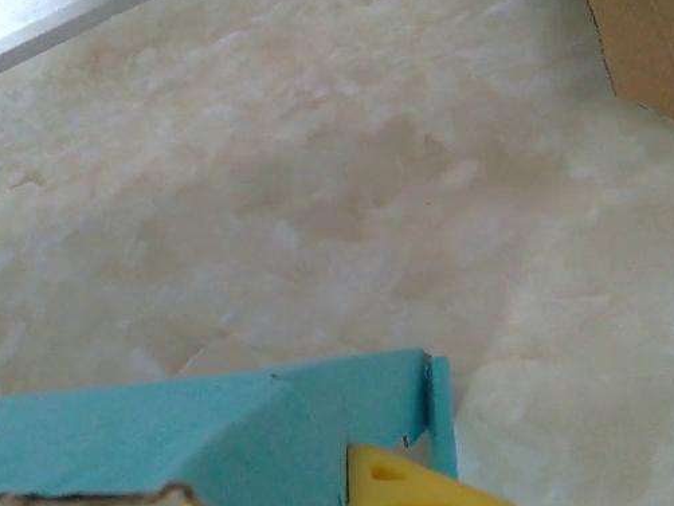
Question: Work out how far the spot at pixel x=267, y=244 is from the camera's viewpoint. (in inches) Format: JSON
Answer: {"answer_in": 9}

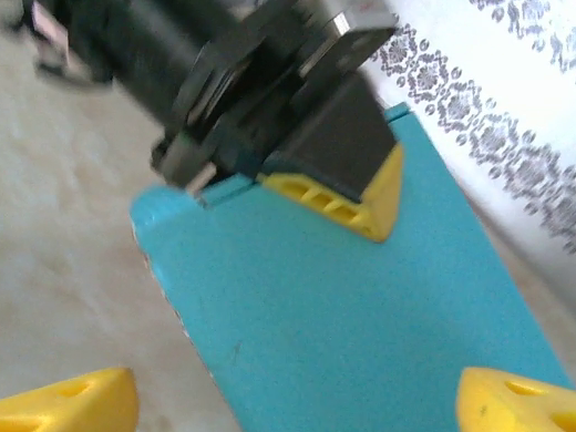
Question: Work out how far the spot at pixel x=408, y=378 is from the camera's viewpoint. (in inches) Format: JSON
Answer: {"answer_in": 7}

